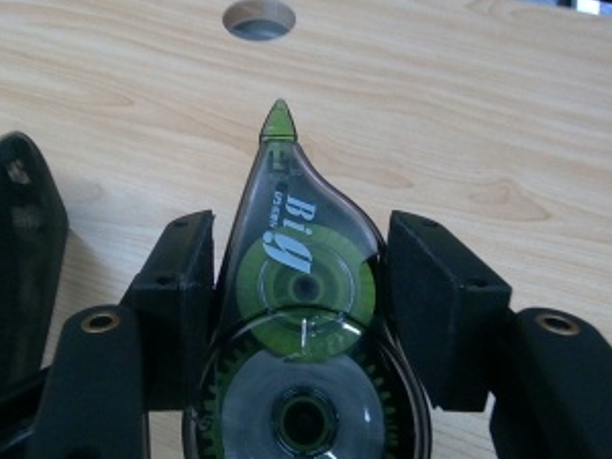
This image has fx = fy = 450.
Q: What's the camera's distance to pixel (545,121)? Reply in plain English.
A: Somewhere near 266 mm.
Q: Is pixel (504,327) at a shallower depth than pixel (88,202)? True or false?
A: true
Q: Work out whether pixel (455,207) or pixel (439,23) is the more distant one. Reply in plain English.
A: Pixel (439,23) sits farther back.
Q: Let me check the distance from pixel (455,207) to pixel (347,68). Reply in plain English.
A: Looks like 112 mm.
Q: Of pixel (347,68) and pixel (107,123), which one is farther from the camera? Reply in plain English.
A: Pixel (347,68) is the more distant one.
